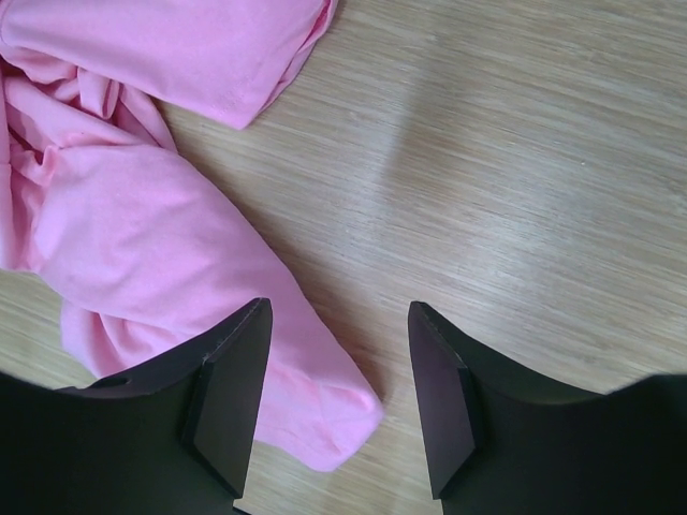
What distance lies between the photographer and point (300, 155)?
0.26 m

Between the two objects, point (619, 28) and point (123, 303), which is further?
point (123, 303)

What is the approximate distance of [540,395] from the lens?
0.07 metres

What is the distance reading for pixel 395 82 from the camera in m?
0.23

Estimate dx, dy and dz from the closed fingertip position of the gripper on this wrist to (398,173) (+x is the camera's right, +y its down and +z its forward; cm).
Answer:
(3.4, -6.8, 9.9)

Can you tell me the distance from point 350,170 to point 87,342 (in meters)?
0.24

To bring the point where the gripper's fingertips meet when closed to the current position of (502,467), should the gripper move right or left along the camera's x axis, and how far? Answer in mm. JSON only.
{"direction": "right", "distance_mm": 27}

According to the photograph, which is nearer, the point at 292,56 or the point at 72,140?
the point at 292,56

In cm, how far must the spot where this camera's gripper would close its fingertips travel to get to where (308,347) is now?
11.0

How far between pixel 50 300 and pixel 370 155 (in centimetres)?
30.4

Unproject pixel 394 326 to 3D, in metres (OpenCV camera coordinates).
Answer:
(0.033, 0.047, 0.285)

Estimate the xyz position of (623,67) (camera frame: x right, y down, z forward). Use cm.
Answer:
(13.7, -9.3, 20.4)

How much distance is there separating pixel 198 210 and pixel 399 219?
124 millimetres

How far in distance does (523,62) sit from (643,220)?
0.11 m

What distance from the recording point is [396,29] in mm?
222

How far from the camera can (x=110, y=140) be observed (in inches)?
9.97

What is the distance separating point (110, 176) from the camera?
0.834ft

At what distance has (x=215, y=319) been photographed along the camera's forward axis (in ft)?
0.83

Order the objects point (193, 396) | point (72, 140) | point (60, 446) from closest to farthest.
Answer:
point (60, 446) → point (193, 396) → point (72, 140)

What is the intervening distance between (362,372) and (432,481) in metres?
0.17

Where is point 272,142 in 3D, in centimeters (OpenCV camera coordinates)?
(-4.5, -7.1, 26.0)

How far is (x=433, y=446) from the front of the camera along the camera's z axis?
0.11m

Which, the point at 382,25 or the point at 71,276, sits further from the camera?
the point at 71,276

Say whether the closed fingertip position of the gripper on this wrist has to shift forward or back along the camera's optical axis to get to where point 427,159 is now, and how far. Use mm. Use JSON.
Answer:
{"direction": "forward", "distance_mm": 93}

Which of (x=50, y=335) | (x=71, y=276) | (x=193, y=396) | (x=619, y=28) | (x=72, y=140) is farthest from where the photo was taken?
(x=50, y=335)

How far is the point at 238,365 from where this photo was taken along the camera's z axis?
105 mm

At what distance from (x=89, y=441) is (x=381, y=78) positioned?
0.23 m
